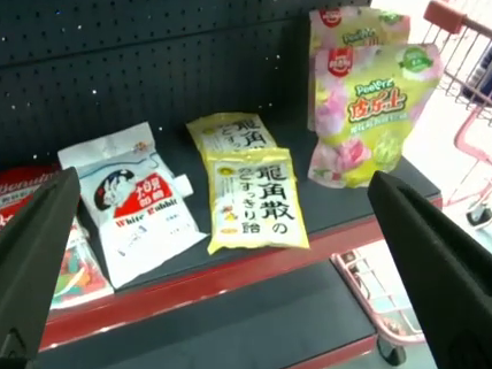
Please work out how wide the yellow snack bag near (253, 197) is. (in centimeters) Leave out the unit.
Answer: 12.2
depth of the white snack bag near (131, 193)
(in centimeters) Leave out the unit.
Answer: 50.9
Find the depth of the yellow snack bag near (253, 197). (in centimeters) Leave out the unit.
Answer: 53.0
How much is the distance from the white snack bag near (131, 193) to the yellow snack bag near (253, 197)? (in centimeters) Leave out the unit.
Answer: 16.9
